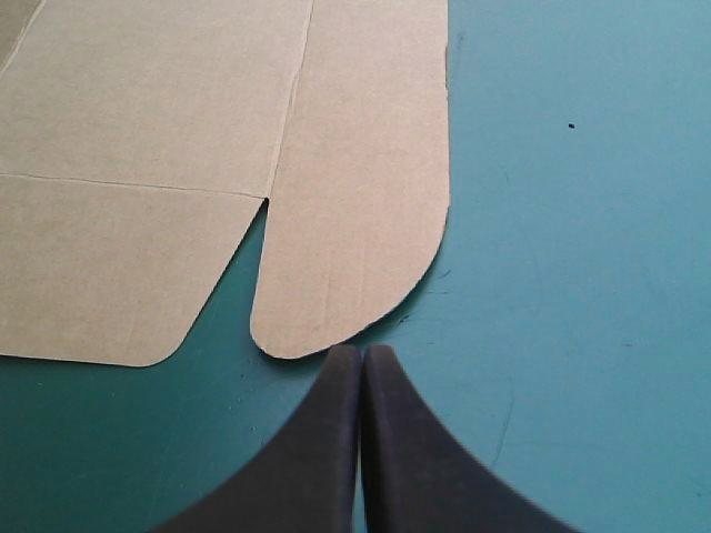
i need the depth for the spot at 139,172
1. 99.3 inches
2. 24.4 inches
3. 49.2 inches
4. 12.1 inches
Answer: 4.
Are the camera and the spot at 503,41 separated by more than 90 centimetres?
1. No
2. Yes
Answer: 1.
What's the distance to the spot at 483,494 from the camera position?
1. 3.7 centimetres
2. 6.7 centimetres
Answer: 2.
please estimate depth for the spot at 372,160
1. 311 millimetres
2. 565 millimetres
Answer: 1.
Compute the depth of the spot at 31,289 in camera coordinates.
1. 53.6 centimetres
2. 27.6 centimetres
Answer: 2.
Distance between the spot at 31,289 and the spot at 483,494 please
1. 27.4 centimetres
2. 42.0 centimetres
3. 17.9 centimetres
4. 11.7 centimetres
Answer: 1.
